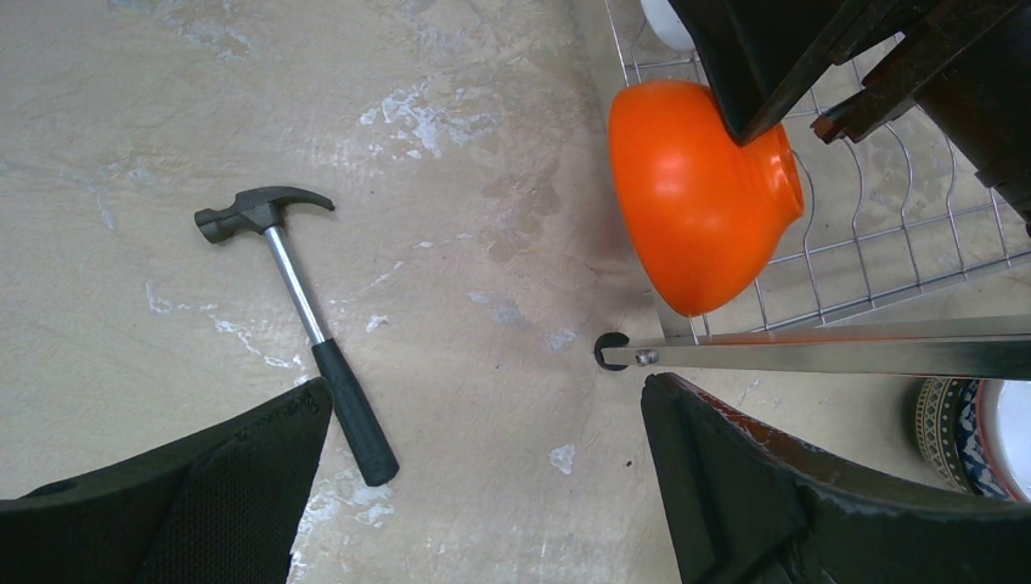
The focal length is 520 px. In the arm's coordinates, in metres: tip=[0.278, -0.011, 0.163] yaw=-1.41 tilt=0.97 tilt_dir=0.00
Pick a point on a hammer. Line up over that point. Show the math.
Hammer: pixel (255, 212)
Going straight down, the gripper lands at: (445, 374)
Gap right in the image ≈ -0.099 m
Gap up in the image ≈ 0.080 m
Image right, in the arm's axes = (cos(yaw), sin(yaw)) = (cos(-1.41), sin(-1.41)) = (0.160, -0.987)
Image up, in the arm's axes = (-sin(yaw), cos(yaw)) = (0.987, 0.160)
Move = gap right × image right + gap up × image up = -0.099 × (0.160, -0.987) + 0.080 × (0.987, 0.160) = (0.063, 0.111) m
New position = tip + move = (0.278, -0.011) + (0.063, 0.111) = (0.341, 0.100) m
Distance to move = √(0.063² + 0.111²) = 0.128 m
Already lined up (within 0.02 m)? 0.128 ≥ 0.02, so no
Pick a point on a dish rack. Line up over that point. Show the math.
Dish rack: pixel (907, 230)
Going straight down, the gripper lands at: (445, 374)
Gap right in the image ≈ 0.336 m
Gap up in the image ≈ 0.105 m
Image right, in the arm's axes = (cos(yaw), sin(yaw)) = (cos(-1.41), sin(-1.41)) = (0.160, -0.987)
Image up, in the arm's axes = (-sin(yaw), cos(yaw)) = (0.987, 0.160)
Move = gap right × image right + gap up × image up = 0.336 × (0.160, -0.987) + 0.105 × (0.987, 0.160) = (0.157, -0.315) m
New position = tip + move = (0.278, -0.011) + (0.157, -0.315) = (0.435, -0.326) m
Distance to move = √(0.157² + (-0.315)²) = 0.352 m
Already lined up (within 0.02 m)? 0.352 ≥ 0.02, so no
